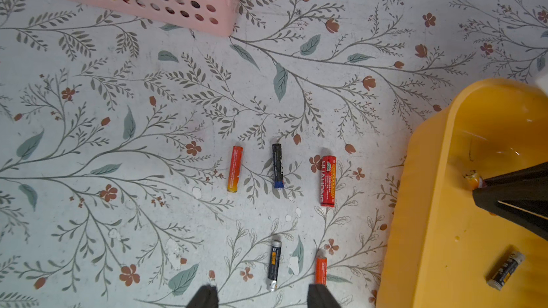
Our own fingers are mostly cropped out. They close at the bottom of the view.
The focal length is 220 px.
Question: From the wrist camera, does the red-orange battery at (236, 158) show up left or right of the gripper?
Answer: left

Question: Relative to my gripper, is the red battery at (328, 172) on the left or the right?
Answer: right

Question: If I'm looking through this camera, how far away is the red battery at (328, 172) (mm)?
Answer: around 220 mm

